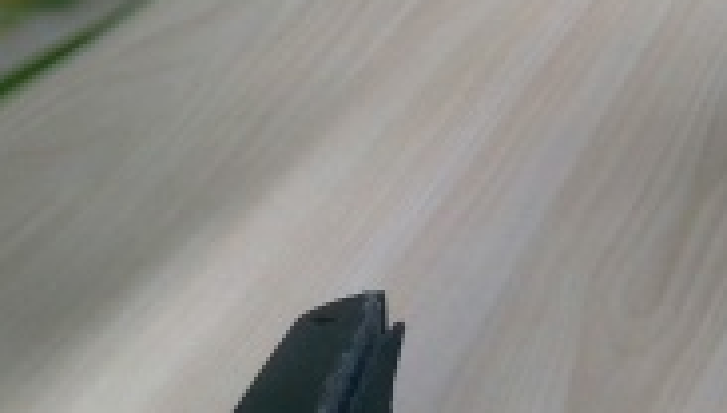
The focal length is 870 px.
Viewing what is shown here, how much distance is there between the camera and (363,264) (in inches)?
9.22

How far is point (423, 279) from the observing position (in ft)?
0.750

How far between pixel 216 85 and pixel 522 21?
108 millimetres

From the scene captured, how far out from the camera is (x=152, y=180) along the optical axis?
261 mm

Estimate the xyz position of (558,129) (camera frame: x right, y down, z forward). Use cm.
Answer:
(6.1, -2.4, 26.9)

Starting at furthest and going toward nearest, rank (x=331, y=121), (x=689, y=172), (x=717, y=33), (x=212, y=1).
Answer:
(x=212, y=1) > (x=717, y=33) > (x=331, y=121) > (x=689, y=172)

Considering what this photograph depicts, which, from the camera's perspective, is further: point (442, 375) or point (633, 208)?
point (633, 208)

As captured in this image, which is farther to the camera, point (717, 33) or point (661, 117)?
point (717, 33)

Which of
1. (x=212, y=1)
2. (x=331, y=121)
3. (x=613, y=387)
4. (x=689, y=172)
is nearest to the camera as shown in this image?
(x=613, y=387)

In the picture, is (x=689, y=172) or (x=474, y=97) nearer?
(x=689, y=172)

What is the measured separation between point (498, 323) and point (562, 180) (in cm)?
5.8

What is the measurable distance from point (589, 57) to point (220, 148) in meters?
0.127

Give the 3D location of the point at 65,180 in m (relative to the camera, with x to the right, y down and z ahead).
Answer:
(-0.082, -0.006, 0.263)

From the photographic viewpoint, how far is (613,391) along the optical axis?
20.0 centimetres

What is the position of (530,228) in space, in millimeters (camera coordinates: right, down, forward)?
(47, 6, 240)

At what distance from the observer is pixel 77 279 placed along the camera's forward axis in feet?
0.774

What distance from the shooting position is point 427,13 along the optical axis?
0.316 meters

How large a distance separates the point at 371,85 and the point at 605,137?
77 millimetres

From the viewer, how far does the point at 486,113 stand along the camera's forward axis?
0.276 meters

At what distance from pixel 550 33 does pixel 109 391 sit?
0.189 metres

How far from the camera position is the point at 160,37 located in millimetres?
312

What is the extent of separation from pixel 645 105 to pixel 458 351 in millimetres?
117

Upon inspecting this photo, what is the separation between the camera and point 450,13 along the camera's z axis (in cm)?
31.6
